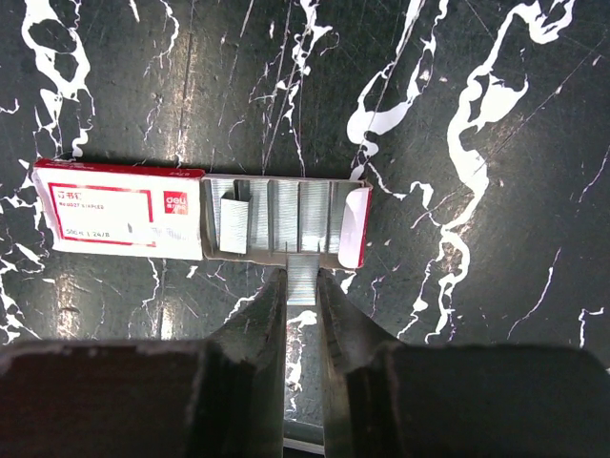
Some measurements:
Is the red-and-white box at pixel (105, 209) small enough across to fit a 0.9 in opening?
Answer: No
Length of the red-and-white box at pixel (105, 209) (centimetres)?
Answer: Probably 6.5 cm.
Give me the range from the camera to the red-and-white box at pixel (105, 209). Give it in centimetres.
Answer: About 15.7 cm from the camera.
